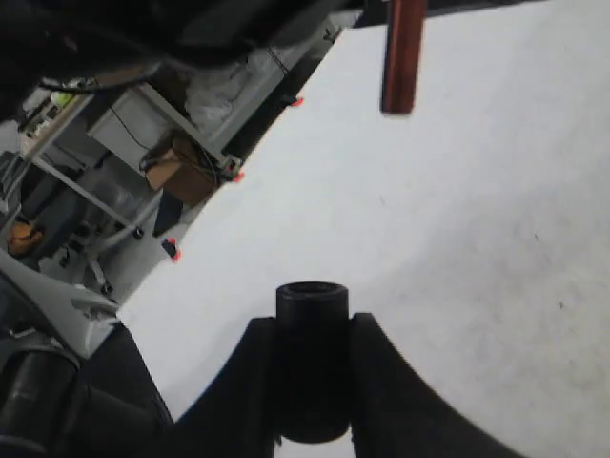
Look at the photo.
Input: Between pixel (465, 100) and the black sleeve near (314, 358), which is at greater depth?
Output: pixel (465, 100)
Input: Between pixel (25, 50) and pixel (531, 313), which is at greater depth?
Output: pixel (531, 313)
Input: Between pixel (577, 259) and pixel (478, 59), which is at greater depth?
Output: pixel (478, 59)
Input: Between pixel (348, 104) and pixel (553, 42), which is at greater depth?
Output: pixel (348, 104)
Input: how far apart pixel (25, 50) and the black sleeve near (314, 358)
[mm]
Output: 134
